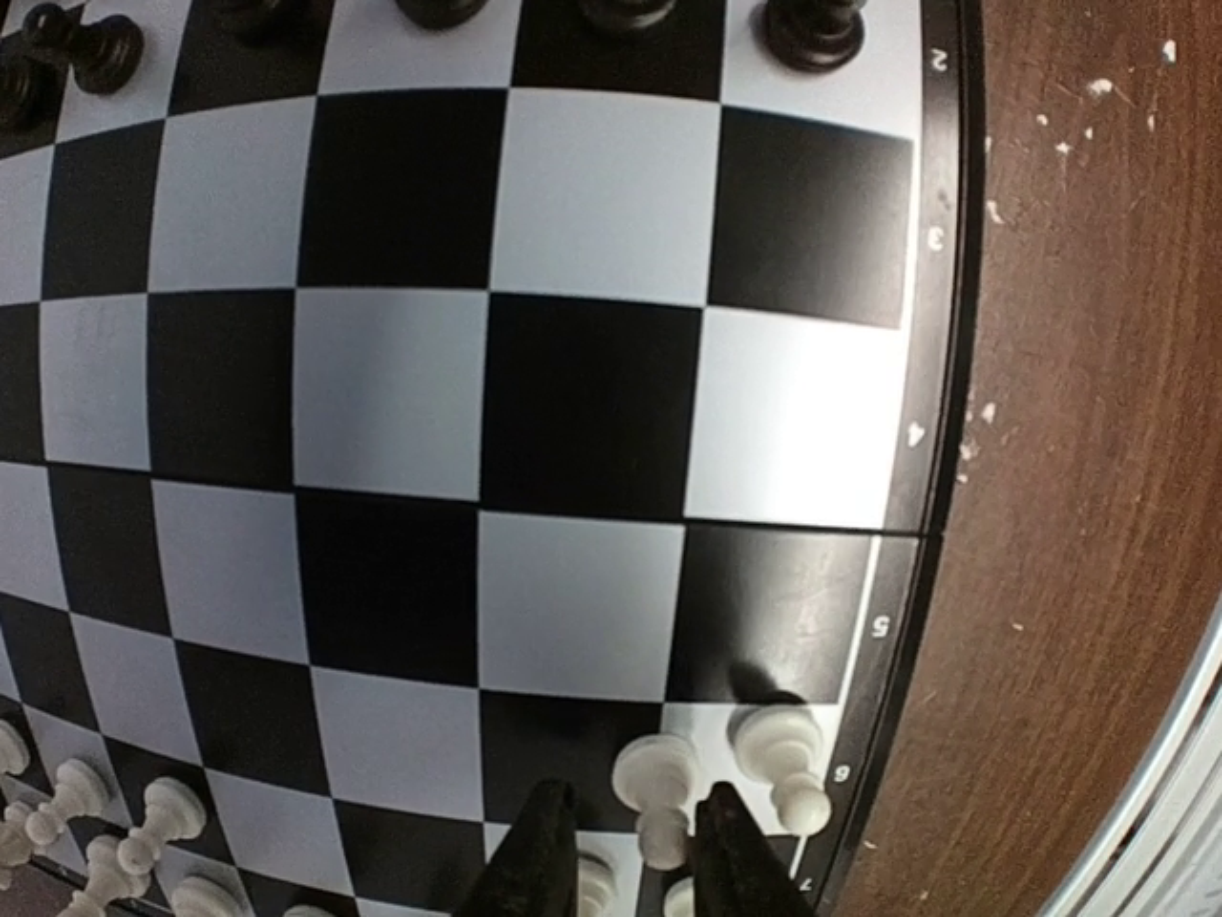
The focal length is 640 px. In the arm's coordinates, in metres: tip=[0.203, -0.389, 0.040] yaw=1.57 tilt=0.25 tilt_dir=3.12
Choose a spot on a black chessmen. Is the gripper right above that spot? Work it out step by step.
Black chessmen: at (816, 37)
Where the gripper would land: (635, 810)
Error right in the image ≈ 0.026 m
Error up in the image ≈ 0.118 m
Image right, in the arm's axes = (cos(yaw), sin(yaw)) = (cos(1.57), sin(1.57)) = (0.001, 1.000)
Image up, in the arm's axes = (-sin(yaw), cos(yaw)) = (-1.000, 0.001)
Move = error right × image right + error up × image up = 0.026 × (0.001, 1.000) + 0.118 × (-1.000, 0.001) = (-0.118, 0.026) m
Goal = tip + move = (0.203, -0.389) + (-0.118, 0.026) = (0.085, -0.363) m
Length of the move = √((-0.118)² + 0.026²) = 0.121 m
Lined up (within 0.02 m)? 0.121 ≥ 0.02, so no
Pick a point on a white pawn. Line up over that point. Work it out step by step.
White pawn: at (176, 816)
Where the gripper would land: (635, 810)
Error right in the image ≈ -0.100 m
Error up in the image ≈ -0.022 m
Image right, in the arm's axes = (cos(yaw), sin(yaw)) = (cos(1.57), sin(1.57)) = (0.001, 1.000)
Image up, in the arm's axes = (-sin(yaw), cos(yaw)) = (-1.000, 0.001)
Move = error right × image right + error up × image up = -0.100 × (0.001, 1.000) + (-0.022) × (-1.000, 0.001) = (0.022, -0.100) m
Goal = tip + move = (0.203, -0.389) + (0.022, -0.100) = (0.225, -0.489) m
Length of the move = √(0.022² + (-0.100)²) = 0.102 m
Lined up to begin with (within 0.02 m)? 0.102 ≥ 0.02, so no
